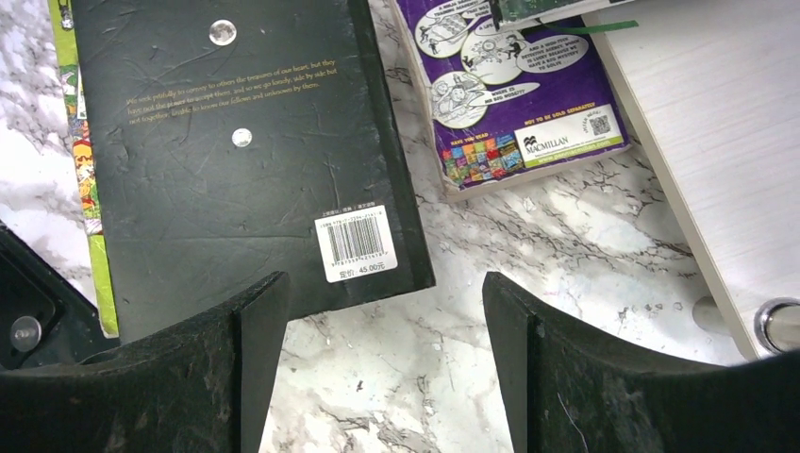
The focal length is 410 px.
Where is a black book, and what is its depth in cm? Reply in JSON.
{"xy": [254, 181], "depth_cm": 20.1}
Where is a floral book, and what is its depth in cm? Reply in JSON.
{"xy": [84, 178], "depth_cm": 20.9}
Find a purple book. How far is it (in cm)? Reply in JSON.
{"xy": [515, 89], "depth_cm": 28.6}
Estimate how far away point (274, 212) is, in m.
0.199
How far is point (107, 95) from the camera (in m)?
0.205
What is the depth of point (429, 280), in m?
0.201
